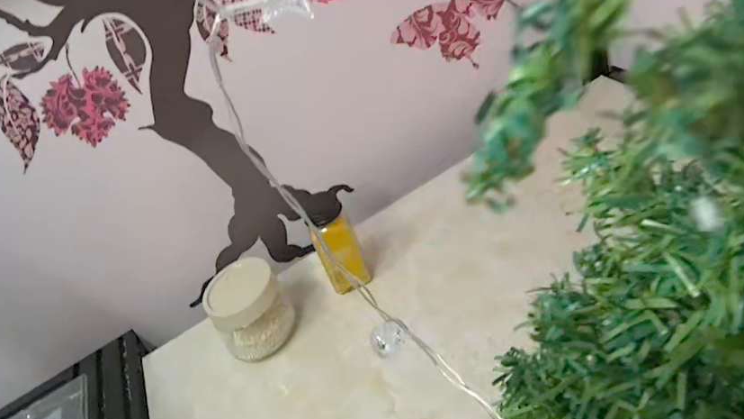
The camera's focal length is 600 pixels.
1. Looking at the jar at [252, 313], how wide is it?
About 7.5 centimeters, judging by the image.
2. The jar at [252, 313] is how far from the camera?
That's 62.6 centimeters.
